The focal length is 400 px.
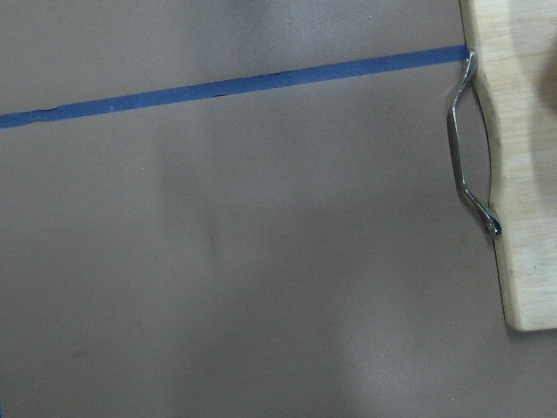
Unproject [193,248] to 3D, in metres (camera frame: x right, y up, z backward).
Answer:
(-0.060, -0.028, -0.279)

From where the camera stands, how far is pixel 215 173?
0.909ft

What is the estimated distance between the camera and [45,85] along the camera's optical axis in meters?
0.287

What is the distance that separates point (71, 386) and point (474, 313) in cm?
28.4

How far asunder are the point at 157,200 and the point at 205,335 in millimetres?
100

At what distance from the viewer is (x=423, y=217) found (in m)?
0.265

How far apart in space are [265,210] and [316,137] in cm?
6.0

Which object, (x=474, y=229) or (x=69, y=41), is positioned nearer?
(x=474, y=229)

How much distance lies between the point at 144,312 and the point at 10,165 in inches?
5.67

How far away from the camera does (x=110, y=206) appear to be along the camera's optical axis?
28.4 cm

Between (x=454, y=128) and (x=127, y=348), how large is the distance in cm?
26.9

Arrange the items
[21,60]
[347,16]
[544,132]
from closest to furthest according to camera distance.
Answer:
[544,132], [347,16], [21,60]

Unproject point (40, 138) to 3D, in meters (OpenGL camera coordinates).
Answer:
(-0.171, 0.049, -0.288)

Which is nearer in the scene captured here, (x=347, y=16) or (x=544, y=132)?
(x=544, y=132)

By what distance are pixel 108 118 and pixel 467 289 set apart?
270 mm

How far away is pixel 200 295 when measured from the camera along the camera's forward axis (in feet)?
0.915

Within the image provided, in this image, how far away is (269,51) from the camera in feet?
0.895

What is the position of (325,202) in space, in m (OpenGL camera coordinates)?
(0.031, 0.004, -0.271)

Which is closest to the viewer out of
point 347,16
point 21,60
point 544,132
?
point 544,132

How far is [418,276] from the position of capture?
0.266 meters

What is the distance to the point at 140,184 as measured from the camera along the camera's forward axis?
0.282m

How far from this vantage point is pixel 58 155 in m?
0.287
